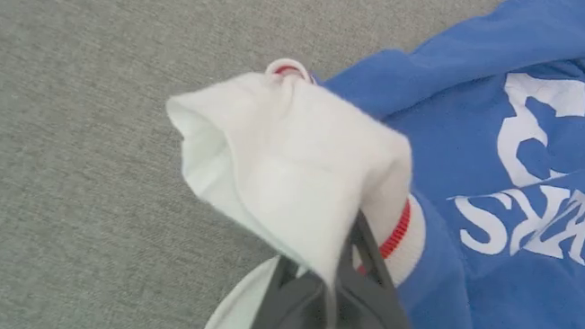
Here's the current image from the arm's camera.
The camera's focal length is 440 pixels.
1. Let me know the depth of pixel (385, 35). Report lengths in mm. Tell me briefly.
Estimated at 241 millimetres.
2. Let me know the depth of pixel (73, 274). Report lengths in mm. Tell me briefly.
Estimated at 164 millimetres.
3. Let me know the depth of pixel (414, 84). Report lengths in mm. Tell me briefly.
Estimated at 201 millimetres.
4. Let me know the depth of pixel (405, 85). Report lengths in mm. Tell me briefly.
Estimated at 200 millimetres.
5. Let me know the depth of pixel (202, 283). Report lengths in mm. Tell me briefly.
Estimated at 172 millimetres.
